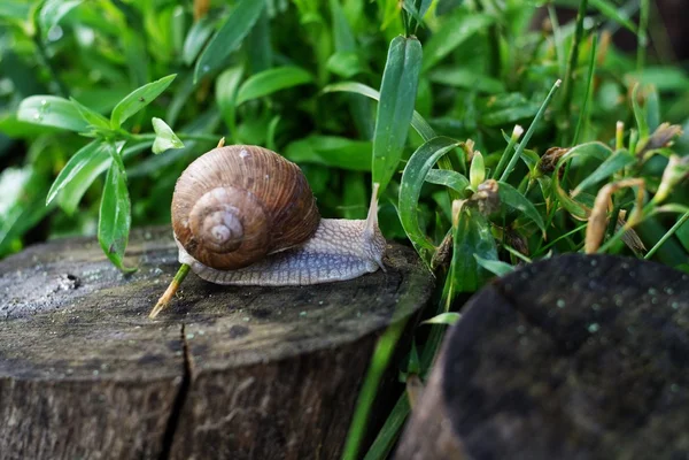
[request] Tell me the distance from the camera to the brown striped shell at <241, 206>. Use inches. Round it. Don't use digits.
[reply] Eleven inches
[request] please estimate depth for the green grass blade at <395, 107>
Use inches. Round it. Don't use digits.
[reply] Eleven inches
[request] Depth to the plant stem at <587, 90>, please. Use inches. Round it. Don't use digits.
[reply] Twelve inches
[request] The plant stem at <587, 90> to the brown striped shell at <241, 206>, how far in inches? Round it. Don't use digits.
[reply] Four inches
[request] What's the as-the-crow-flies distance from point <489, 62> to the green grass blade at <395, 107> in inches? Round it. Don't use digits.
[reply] Five inches
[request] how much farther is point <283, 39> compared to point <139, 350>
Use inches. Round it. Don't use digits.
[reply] Five inches
